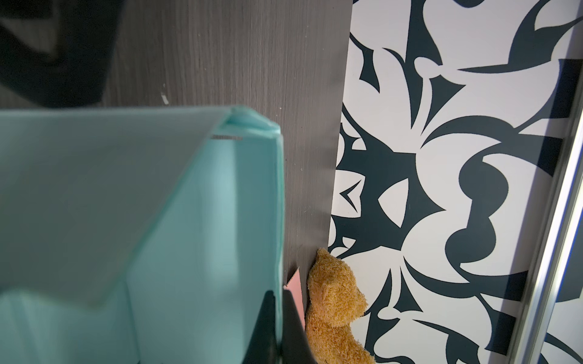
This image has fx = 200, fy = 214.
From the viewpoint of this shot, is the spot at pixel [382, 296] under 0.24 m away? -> nope
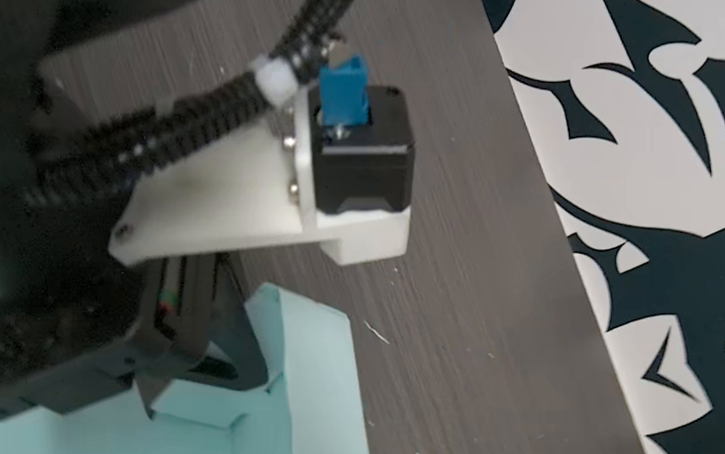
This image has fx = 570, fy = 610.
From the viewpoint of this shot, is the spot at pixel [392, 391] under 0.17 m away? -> nope
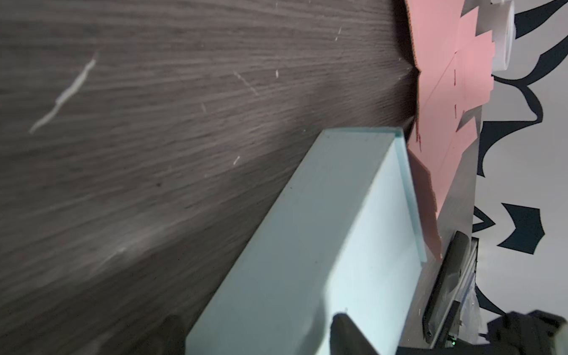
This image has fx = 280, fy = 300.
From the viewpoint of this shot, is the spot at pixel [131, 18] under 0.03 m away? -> nope
